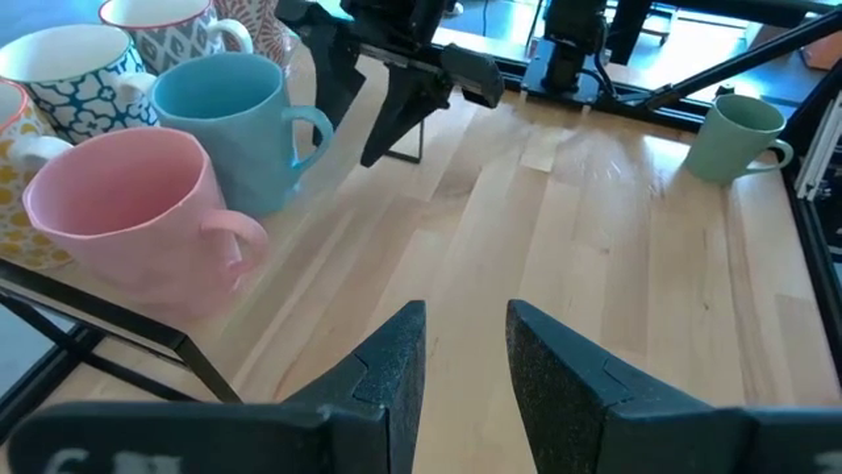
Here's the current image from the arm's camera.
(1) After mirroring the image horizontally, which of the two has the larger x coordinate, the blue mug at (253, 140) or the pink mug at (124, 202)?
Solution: the pink mug
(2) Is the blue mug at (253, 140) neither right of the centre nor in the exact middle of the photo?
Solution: yes
